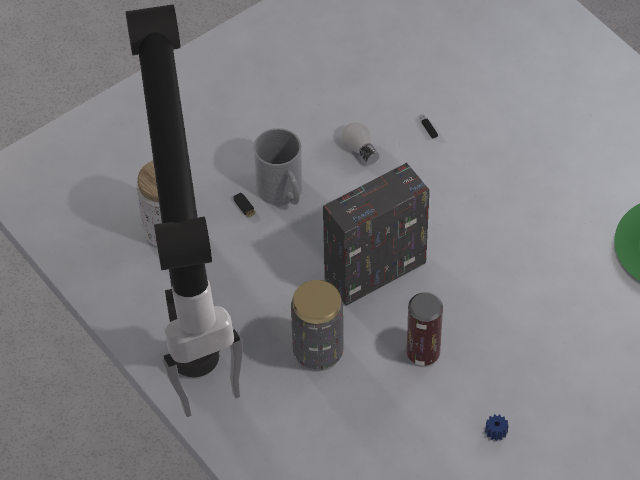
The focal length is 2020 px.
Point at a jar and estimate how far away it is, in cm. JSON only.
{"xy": [317, 324], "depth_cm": 306.1}
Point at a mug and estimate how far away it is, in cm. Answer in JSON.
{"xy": [278, 167], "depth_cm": 327.0}
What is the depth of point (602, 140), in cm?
342.3
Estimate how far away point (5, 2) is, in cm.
479.7
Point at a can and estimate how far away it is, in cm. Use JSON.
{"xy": [424, 328], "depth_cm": 307.5}
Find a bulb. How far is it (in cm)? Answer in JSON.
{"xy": [359, 141], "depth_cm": 337.9}
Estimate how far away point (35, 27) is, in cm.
474.9
